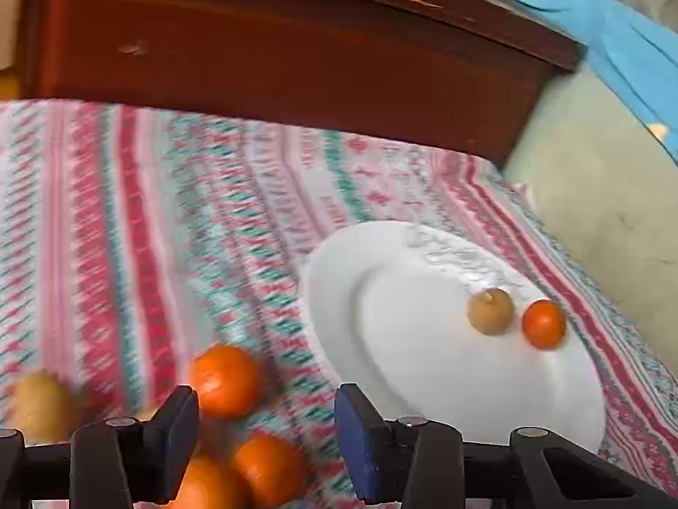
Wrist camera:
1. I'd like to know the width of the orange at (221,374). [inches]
Approx. 1.1 inches
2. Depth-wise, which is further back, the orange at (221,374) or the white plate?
The white plate
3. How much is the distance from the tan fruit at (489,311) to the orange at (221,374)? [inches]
Approx. 7.2 inches
